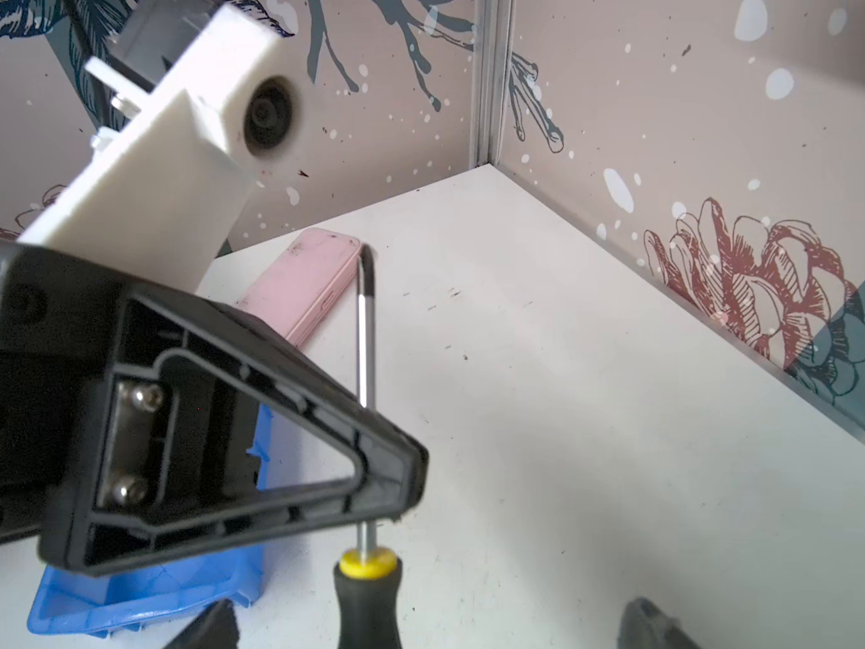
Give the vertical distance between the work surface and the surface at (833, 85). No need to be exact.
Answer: roughly 21 centimeters
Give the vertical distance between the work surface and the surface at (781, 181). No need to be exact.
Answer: roughly 13 centimeters
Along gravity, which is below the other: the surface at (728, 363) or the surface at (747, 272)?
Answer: the surface at (728, 363)
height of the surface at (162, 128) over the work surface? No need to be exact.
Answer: roughly 31 centimeters
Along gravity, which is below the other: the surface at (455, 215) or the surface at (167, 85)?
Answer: the surface at (455, 215)
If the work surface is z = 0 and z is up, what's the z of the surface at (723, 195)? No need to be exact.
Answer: roughly 10 centimeters
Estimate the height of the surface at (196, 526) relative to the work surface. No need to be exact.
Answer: roughly 25 centimeters
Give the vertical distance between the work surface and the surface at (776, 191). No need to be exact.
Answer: roughly 12 centimeters
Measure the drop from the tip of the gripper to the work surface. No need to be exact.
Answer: roughly 25 centimeters
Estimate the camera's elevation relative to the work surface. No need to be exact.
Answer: roughly 36 centimeters
